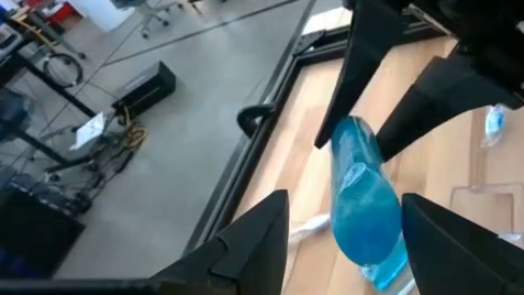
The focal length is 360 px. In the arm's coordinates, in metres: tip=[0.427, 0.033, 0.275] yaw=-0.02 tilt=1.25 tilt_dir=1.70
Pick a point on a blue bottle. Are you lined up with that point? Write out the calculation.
Blue bottle: pixel (367, 225)
Spot straight below the gripper: (345, 206)
Offset right in the picture ≈ 0.005 m
Offset up in the picture ≈ -0.006 m
Picture right, in the arm's axes = (cos(yaw), sin(yaw)) = (cos(-0.02), sin(-0.02)) = (1.000, -0.020)
Picture up, in the arm's axes = (-sin(yaw), cos(yaw)) = (0.020, 1.000)
Move = offset right × picture right + offset up × picture up = 0.005 × (1.000, -0.020) + (-0.006) × (0.020, 1.000) = (0.005, -0.006) m
New position = tip + move = (0.427, 0.033) + (0.005, -0.006) = (0.432, 0.027) m
Distance to move = √(0.005² + (-0.006)²) = 0.008 m
Lined up (within 0.02 m)? 0.008 < 0.02, so yes
